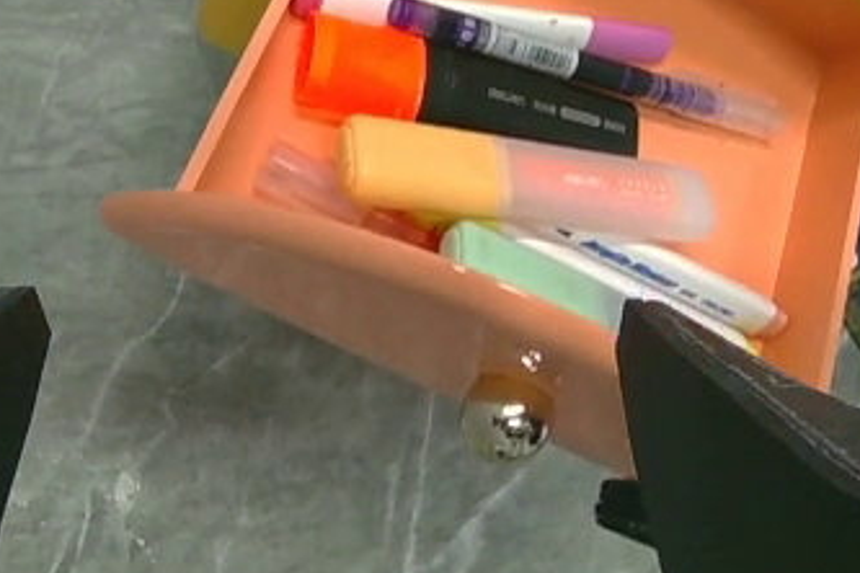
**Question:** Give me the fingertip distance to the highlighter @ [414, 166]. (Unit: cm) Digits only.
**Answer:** 10.8

